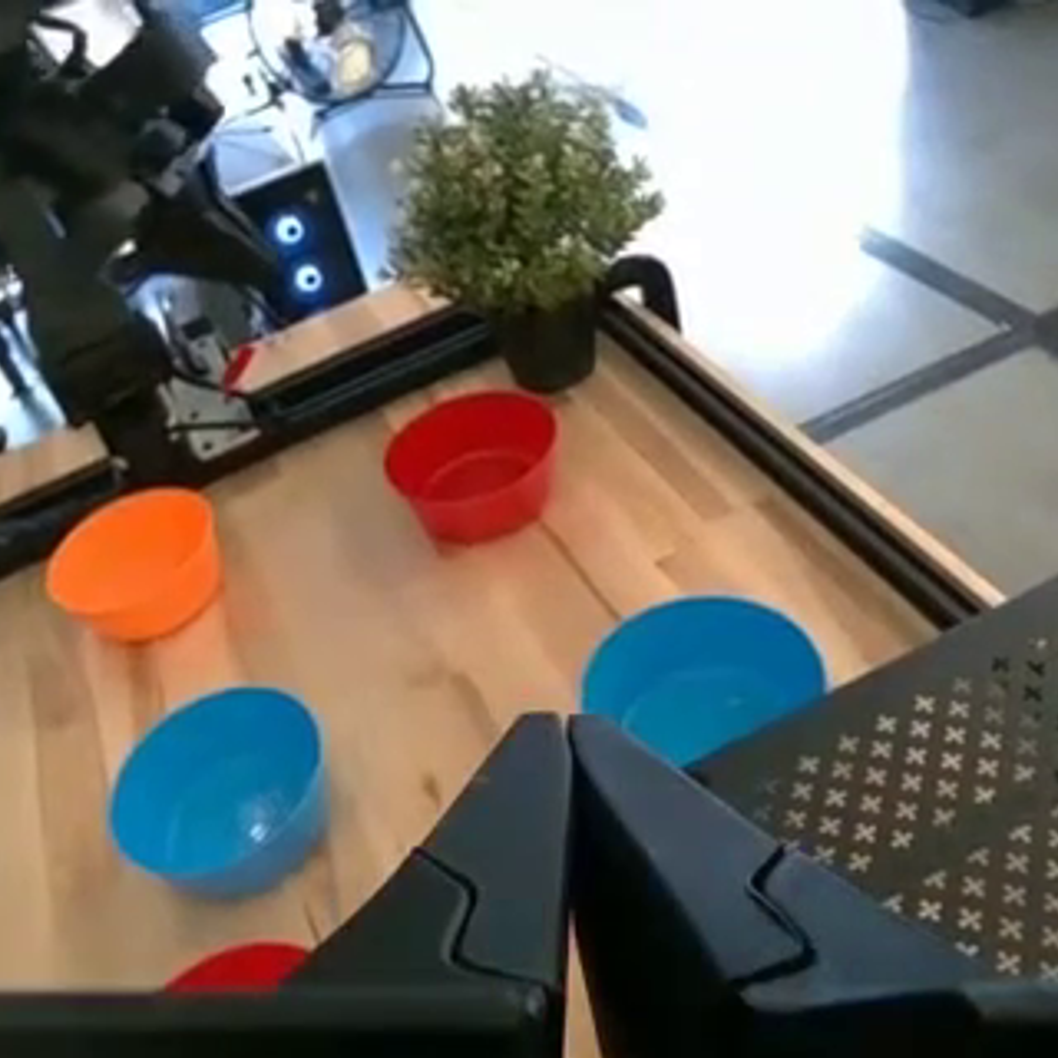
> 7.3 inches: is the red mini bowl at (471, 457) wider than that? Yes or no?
no
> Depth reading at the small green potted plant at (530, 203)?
The small green potted plant at (530, 203) sits about 26.3 inches away.
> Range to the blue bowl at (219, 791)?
23.7 inches from the camera.
